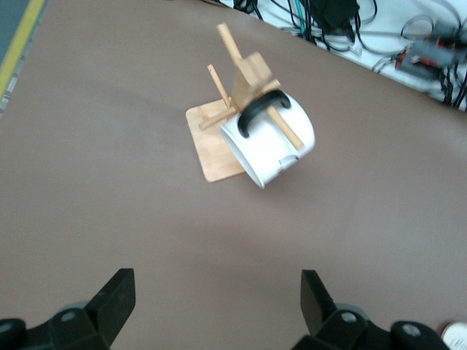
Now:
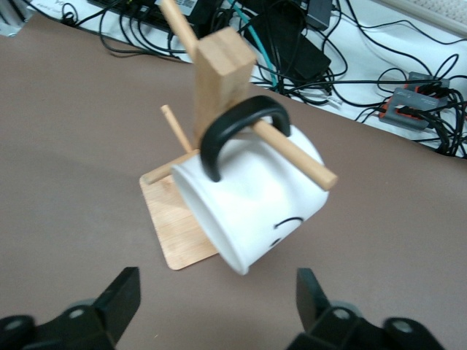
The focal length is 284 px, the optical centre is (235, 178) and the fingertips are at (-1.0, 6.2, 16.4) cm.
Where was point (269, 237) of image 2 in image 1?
[277, 168]
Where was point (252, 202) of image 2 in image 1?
[263, 149]
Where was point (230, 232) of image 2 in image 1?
[253, 165]
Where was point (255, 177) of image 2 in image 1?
[268, 135]
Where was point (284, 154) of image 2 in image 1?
[280, 129]
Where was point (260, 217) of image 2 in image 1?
[271, 157]
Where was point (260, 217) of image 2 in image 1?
[270, 157]
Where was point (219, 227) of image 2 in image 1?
[247, 162]
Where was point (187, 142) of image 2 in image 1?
[225, 94]
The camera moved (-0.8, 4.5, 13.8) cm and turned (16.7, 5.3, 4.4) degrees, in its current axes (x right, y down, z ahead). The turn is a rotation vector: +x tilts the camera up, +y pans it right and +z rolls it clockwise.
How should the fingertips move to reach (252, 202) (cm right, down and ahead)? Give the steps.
Same point in image 1: (263, 149)
Lens distortion: small
With the camera's turn undone = (263, 149) rotated by (-16.7, -5.3, -4.4) degrees = (238, 231)
Disparity in y = 231 - 202 = 29 px
Pixels from centre = 231 - 178 = 53 px
Depth = (focal length × move down - pixels from centre × move ahead) / disparity = (284 × 4.5 - 53 × 13.8) / 29 = (1278 - 731.4) / 29 = 546.6 / 29 = 18.8 cm
Right of the camera = (x - centre x) × depth / focal length = (252 - 235) × 18.8 / 284 = 1.1 cm
Down from the camera = (y - centre y) × depth / focal length = (202 - 178) × 18.8 / 284 = 1.6 cm
Offset = (right, down, depth) - fingertips = (1.1, 1.6, 18.8) - (-1.0, 6.2, 16.4) = (2.1, -4.6, 2.4) cm
Between the fingers? no
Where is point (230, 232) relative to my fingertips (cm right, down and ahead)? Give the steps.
Same point in image 1: (253, 165)
Lens distortion: small
With the camera's turn undone = (253, 165) rotated by (-16.7, -5.3, -4.4) degrees = (229, 249)
Disparity in y = 249 - 232 = 17 px
Pixels from centre = 249 - 178 = 71 px
Depth = (focal length × move down - pixels from centre × move ahead) / disparity = (284 × 4.5 - 71 × 13.8) / 17 = (1278 - 979.8) / 17 = 298.2 / 17 = 17.5 cm
Right of the camera = (x - centre x) × depth / focal length = (230 - 235) × 17.5 / 284 = -0.3 cm
Down from the camera = (y - centre y) × depth / focal length = (232 - 178) × 17.5 / 284 = 3.3 cm
Offset = (right, down, depth) - fingertips = (-0.3, 3.3, 17.5) - (-1.0, 6.2, 16.4) = (0.7, -2.9, 1.1) cm
Between the fingers? no
